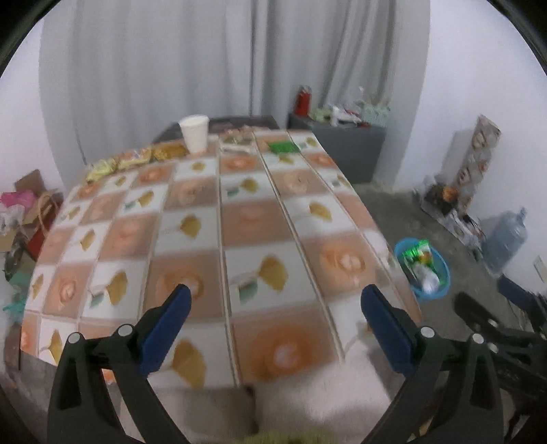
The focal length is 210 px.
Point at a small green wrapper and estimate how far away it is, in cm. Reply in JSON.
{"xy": [283, 147], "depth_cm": 50.7}
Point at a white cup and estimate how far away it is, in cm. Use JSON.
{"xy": [194, 133], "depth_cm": 43.8}
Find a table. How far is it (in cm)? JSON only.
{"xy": [239, 239], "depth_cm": 28.0}
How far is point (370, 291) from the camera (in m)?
0.10
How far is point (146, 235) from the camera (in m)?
0.28
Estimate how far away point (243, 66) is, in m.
0.85
